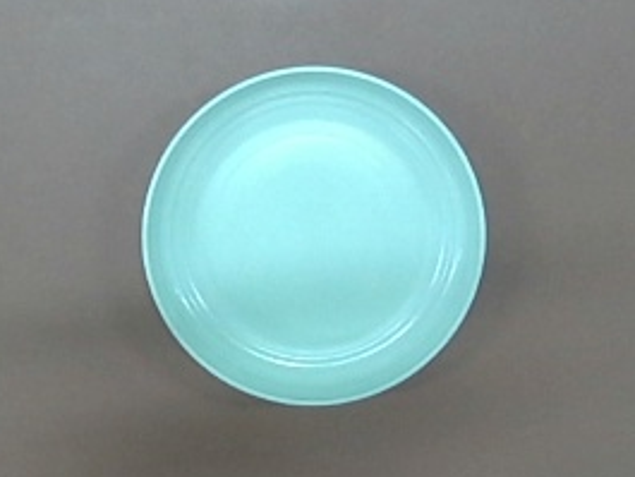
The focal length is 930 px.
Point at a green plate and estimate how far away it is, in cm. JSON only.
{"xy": [312, 207], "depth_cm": 55.0}
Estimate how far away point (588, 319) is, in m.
0.571
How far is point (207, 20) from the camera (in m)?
0.537
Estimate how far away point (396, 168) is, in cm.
54.6
